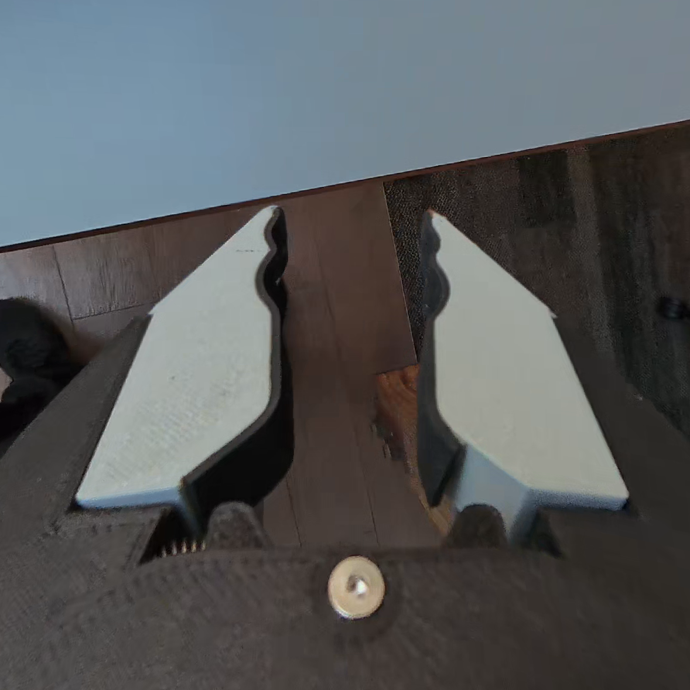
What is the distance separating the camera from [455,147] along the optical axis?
0.25 m

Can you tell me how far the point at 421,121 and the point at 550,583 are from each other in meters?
0.24

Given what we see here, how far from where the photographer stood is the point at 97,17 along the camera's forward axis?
20.4 cm

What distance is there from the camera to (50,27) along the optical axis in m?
0.20

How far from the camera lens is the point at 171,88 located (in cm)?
21.6

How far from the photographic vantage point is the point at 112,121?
0.707 feet

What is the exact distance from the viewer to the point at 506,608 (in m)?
0.05

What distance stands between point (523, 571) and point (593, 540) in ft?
0.04

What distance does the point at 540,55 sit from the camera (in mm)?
243

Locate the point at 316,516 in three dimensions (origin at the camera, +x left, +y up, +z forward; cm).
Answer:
(5.9, -35.4, 111.9)

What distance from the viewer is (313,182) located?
0.779 feet

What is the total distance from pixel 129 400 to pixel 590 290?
1243 mm

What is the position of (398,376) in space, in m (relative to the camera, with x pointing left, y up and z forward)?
(-0.117, -0.053, 1.035)

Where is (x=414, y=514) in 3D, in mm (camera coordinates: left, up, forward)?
(-163, -367, 1163)

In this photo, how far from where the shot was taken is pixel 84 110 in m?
0.21
